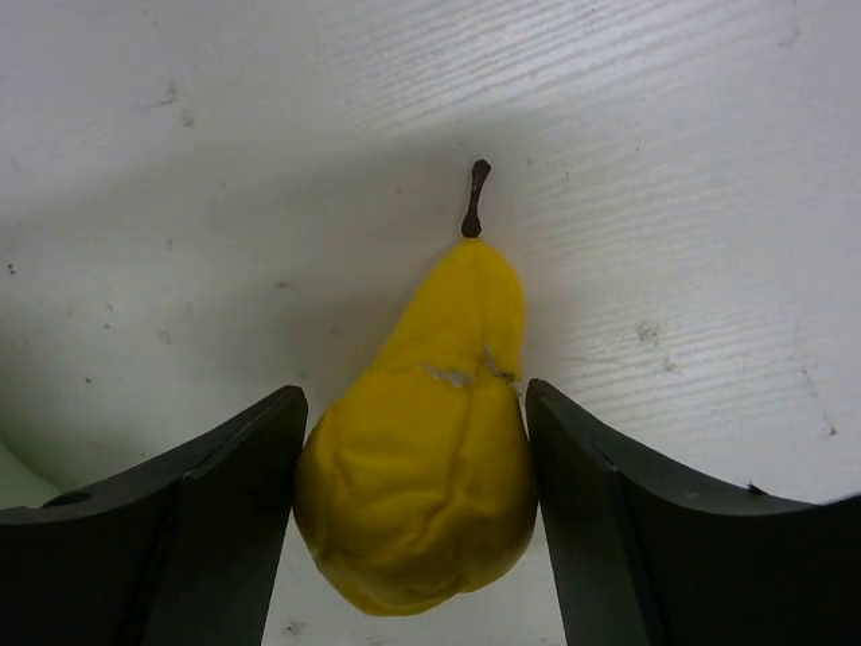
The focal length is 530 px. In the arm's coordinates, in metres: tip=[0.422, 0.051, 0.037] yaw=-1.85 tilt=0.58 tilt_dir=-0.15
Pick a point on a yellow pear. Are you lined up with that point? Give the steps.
Yellow pear: at (417, 501)
Where the gripper would land: (415, 396)
Error right in the picture ≈ 0.006 m
Error up in the picture ≈ -0.002 m
Picture right, in the arm's axes = (cos(yaw), sin(yaw)) = (cos(-1.85), sin(-1.85)) = (-0.276, -0.961)
Picture up, in the arm's axes = (-sin(yaw), cos(yaw)) = (0.961, -0.276)
Move = error right × picture right + error up × picture up = 0.006 × (-0.276, -0.961) + (-0.002) × (0.961, -0.276) = (-0.004, -0.005) m
Target = tip + move = (0.422, 0.051) + (-0.004, -0.005) = (0.418, 0.046) m
Length of the move = √((-0.004)² + (-0.005)²) = 0.006 m
Lined up (within 0.02 m)? 0.006 < 0.02, so yes
